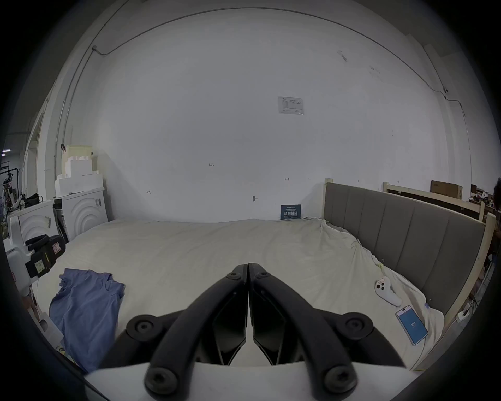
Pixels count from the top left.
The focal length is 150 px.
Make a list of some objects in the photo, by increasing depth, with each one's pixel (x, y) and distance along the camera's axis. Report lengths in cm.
- white paper sign: [286, 105]; 105.4 cm
- dark blue box: [287, 212]; 121.9 cm

